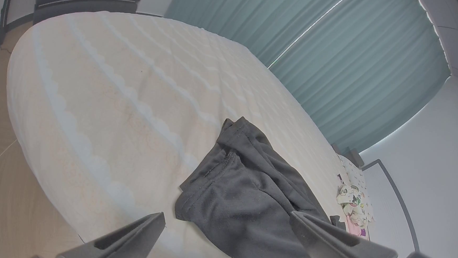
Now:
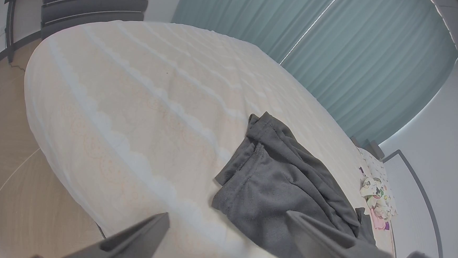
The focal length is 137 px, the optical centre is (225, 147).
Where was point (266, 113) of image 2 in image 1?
[242, 118]
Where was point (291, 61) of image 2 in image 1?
[280, 64]
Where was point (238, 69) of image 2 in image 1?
[221, 70]
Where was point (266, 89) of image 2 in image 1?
[248, 92]
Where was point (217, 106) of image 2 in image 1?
[189, 109]
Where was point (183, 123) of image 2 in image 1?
[149, 126]
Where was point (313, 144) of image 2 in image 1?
[290, 150]
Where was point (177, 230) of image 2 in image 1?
hidden
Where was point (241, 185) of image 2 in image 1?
[203, 193]
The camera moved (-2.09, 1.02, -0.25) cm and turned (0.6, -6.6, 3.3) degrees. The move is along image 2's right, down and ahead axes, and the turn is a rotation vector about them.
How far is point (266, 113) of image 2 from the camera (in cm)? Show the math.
Same point in image 1: (242, 118)
Lens distortion: small
Without the rotation = (242, 118) rotated by (-0.6, 6.6, -3.3) degrees = (257, 118)
Disparity in x = 257 - 266 = -9 px, too small to triangulate
Depth ≈ 23.0 cm
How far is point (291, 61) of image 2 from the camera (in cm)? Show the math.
Same point in image 1: (280, 64)
Lens distortion: too large to triangulate
Depth ≈ 131.6 cm
